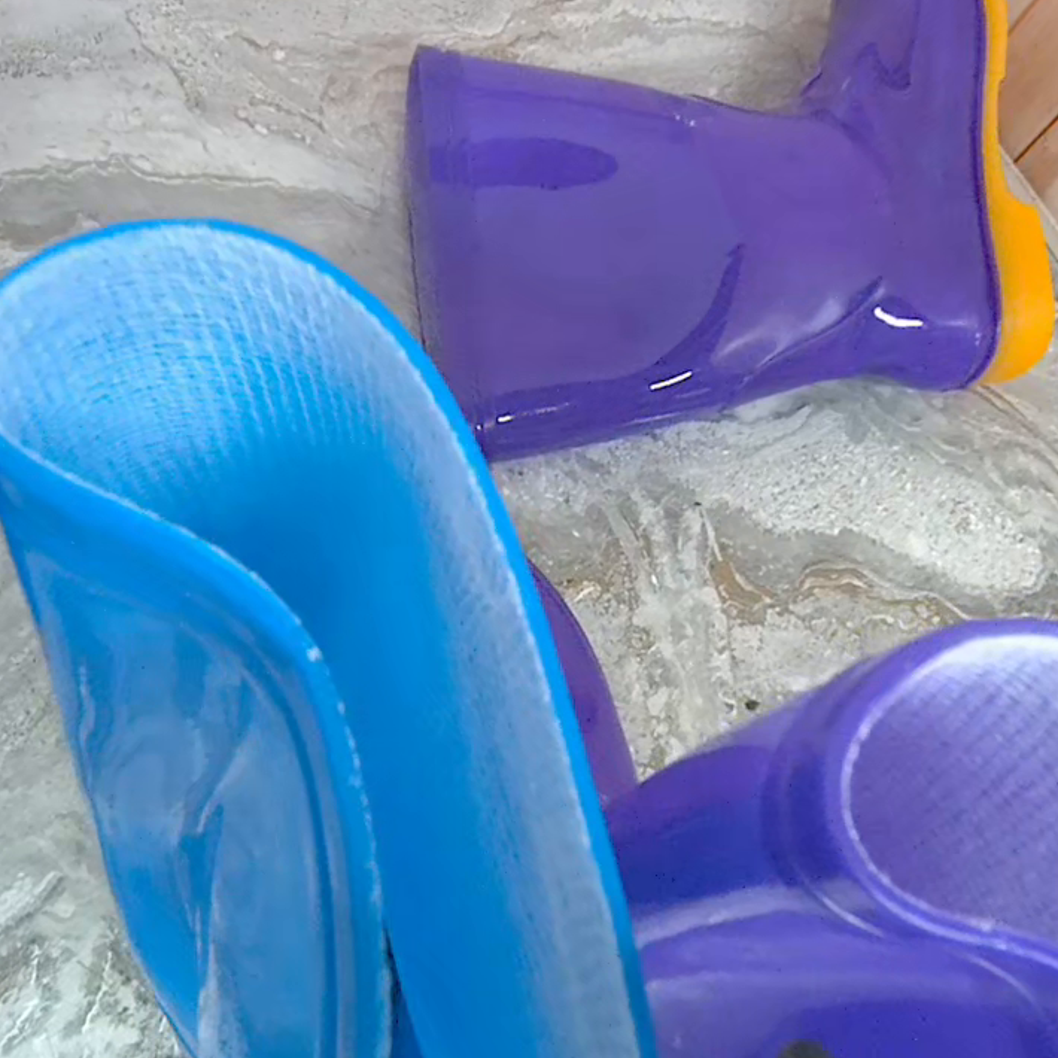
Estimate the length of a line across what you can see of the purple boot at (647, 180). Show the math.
Physical size ≈ 26.6 cm
Endpoints: (413, 220), (995, 122)
Apparent size = √((995 - 413)² + (220 - 122)²) = 590 px
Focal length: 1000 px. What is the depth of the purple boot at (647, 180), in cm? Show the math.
Distance = focal length × physical size / apparent size = 1000 × 26.6 / 590 = 45.1 cm
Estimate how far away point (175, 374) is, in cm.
11.4
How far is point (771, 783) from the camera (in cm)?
12.9
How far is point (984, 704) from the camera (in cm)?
12.3
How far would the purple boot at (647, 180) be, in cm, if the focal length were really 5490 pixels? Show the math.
Distance = focal length × physical size / apparent size = 5490 × 26.6 / 590 = 247.5 cm
